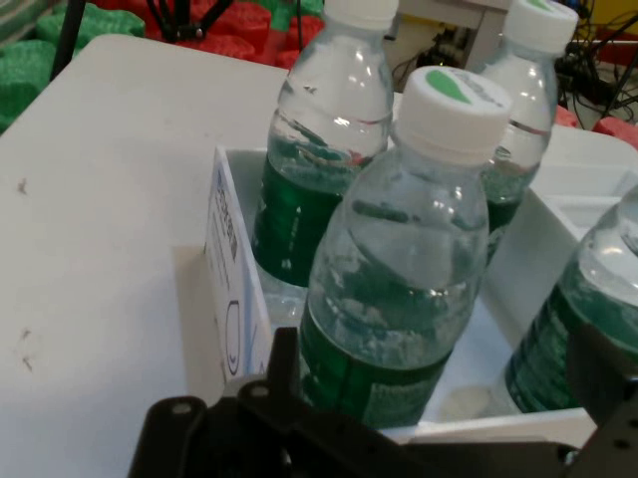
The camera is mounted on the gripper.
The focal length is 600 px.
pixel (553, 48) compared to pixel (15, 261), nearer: pixel (553, 48)
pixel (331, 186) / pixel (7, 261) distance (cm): 20
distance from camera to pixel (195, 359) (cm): 32
